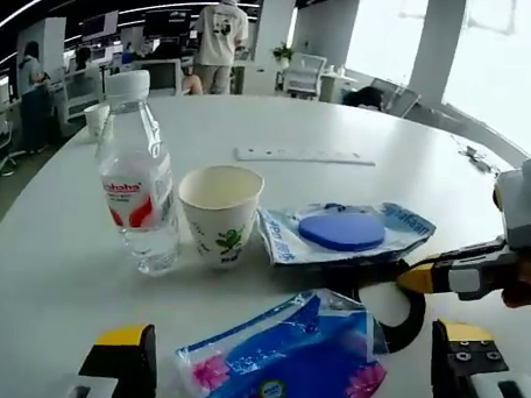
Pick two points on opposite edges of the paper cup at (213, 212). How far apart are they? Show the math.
Actual size ≈ 8.8 cm
Edge pixels: (202, 257), (226, 165)
Apparent size = √((226 − 202)² + (257 − 165)²) = 95 px
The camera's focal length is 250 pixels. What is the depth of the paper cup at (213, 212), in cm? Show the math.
Distance from the camera = focal length × actual size ÷ apparent size = 250 × 8.8 ÷ 95 = 23.2 cm
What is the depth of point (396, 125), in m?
0.907
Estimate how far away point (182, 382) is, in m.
0.141
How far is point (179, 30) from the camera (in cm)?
208.2
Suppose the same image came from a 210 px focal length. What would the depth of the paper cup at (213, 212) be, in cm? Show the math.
Distance from the camera = focal length × actual size ÷ apparent size = 210 × 8.8 ÷ 95 = 19.5 cm
